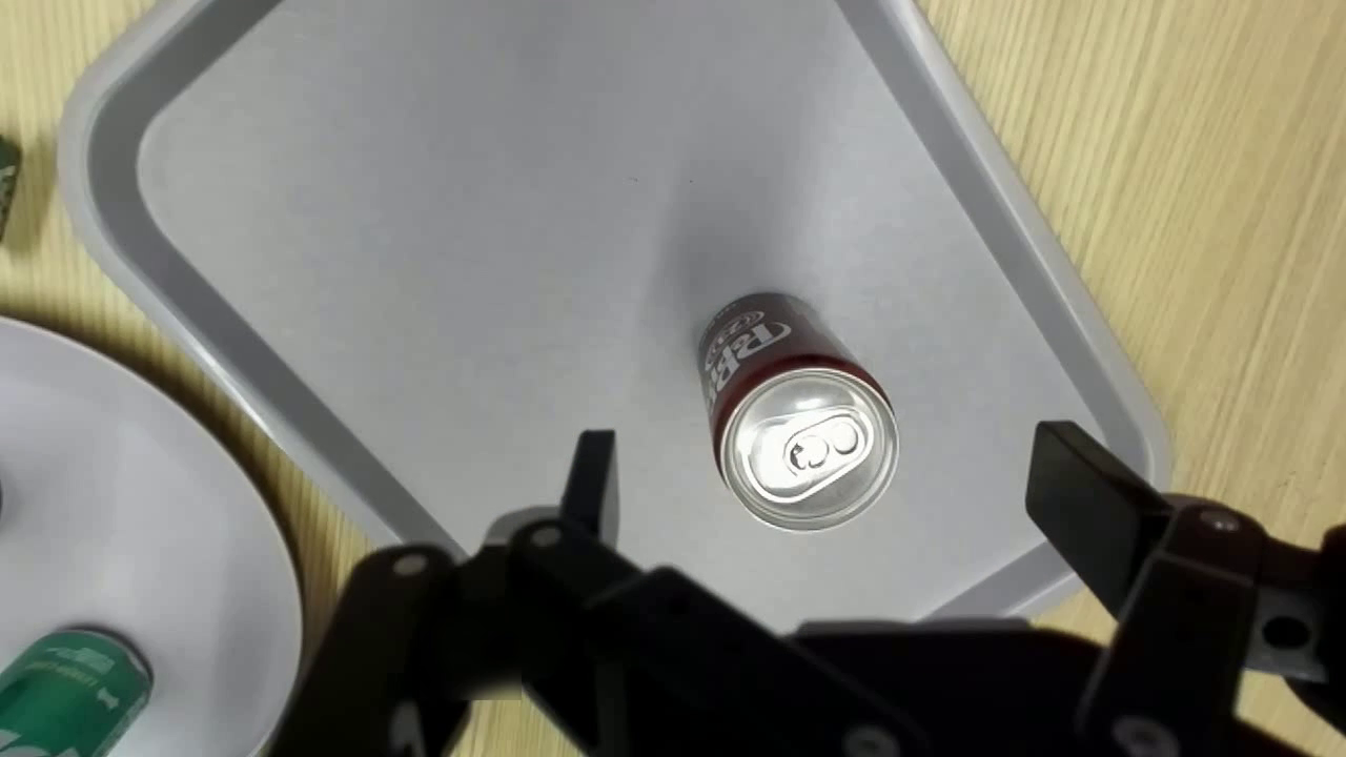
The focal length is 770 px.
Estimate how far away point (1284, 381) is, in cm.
34.1
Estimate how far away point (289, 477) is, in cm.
34.5
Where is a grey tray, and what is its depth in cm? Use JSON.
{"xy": [432, 201], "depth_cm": 30.9}
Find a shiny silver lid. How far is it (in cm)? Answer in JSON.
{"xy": [811, 429], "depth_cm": 22.9}
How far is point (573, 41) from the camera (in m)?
0.29
